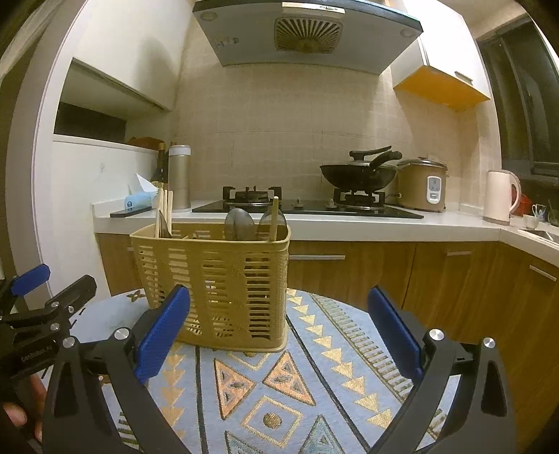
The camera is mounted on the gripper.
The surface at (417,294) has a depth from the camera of 0.579 metres.
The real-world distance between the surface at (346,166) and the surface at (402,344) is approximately 0.715 metres.
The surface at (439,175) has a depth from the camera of 0.787 metres.
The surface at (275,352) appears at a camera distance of 0.238 metres.
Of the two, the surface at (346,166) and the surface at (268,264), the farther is the surface at (346,166).
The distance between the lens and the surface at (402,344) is 0.067 metres.
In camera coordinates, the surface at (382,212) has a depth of 0.631 metres.
